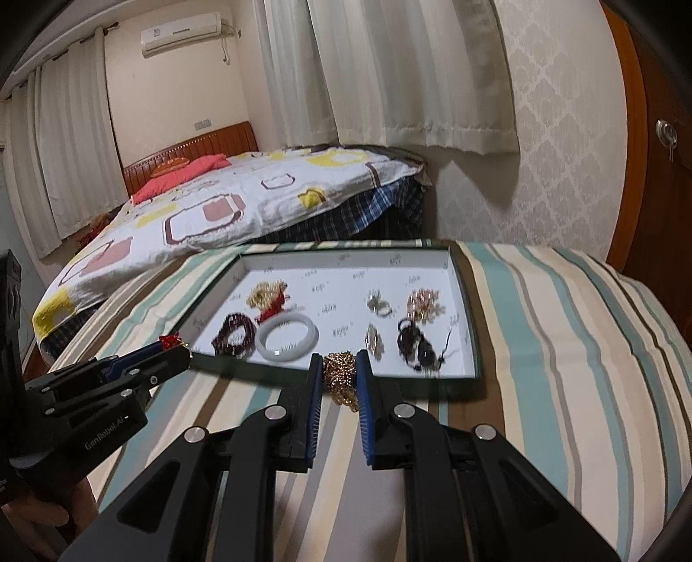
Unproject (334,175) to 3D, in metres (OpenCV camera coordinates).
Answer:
(-0.008, -0.400, 0.812)

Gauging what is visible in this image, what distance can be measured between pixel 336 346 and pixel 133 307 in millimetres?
423

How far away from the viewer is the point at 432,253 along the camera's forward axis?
34.2 cm

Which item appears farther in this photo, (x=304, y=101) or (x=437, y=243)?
(x=304, y=101)

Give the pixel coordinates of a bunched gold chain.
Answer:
[341,374]

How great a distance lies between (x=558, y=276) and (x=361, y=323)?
29.9cm

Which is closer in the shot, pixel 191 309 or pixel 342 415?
pixel 342 415

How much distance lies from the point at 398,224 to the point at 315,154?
505 millimetres

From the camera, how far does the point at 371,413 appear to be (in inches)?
3.01

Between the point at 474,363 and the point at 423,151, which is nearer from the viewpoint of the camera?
the point at 474,363

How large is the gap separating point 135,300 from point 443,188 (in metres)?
1.01

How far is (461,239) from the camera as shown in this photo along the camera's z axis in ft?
3.01

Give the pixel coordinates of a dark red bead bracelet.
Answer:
(232, 334)

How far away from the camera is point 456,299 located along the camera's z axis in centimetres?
28.8

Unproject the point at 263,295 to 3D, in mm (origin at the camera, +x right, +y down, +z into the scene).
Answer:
(-98, -1, 345)

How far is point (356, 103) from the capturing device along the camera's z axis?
0.88 metres

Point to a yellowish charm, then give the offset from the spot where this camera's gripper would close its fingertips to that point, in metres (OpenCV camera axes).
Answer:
[170,341], offset (-0.124, -0.004, 0.036)

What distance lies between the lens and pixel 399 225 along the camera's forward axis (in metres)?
1.06

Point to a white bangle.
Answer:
(286, 337)

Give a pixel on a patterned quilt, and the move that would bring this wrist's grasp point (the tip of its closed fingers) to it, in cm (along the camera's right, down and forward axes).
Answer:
(215, 207), offset (-37.9, -31.3, 60.1)

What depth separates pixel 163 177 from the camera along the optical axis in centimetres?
168.9

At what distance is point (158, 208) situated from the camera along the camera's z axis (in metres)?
0.95
